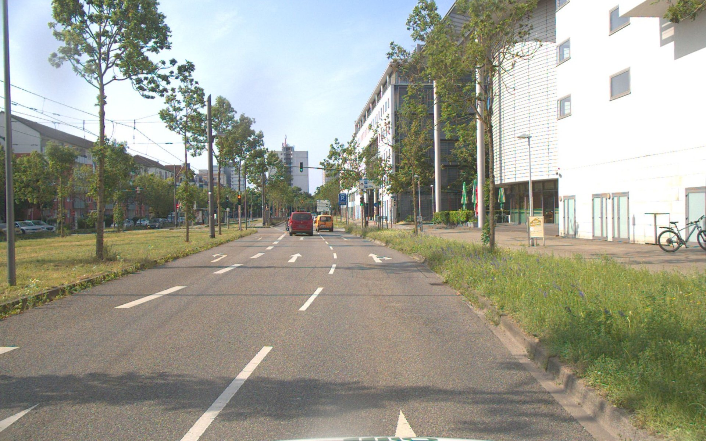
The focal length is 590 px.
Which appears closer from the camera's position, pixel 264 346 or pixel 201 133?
pixel 264 346

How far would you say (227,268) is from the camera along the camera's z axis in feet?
53.5

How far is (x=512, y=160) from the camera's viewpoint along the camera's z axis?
47.2 meters

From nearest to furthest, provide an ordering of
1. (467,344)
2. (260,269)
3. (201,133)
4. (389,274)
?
(467,344), (389,274), (260,269), (201,133)

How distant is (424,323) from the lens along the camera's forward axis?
8149mm

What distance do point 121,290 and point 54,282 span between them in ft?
4.37

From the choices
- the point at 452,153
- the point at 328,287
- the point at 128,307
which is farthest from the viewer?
the point at 452,153

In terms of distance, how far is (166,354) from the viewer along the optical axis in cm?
631

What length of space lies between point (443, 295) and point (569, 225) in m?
23.5

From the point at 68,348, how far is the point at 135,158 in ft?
171

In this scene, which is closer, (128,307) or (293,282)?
(128,307)

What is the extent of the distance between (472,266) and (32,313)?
26.7 feet

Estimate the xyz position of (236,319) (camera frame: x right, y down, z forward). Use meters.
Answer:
(-1.73, 1.39, 8.39)

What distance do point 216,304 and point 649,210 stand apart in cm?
2105

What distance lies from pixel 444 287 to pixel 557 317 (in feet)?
18.0

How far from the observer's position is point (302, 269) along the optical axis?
1620 cm

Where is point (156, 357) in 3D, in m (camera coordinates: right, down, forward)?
(-2.13, 1.41, 6.25)

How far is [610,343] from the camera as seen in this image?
5.48 m

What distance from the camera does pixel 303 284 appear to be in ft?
41.1

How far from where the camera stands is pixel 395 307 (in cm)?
956

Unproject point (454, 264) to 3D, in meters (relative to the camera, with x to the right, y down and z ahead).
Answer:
(2.36, 1.11, 14.58)

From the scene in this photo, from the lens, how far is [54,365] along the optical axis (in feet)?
19.3

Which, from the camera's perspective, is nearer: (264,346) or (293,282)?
(264,346)
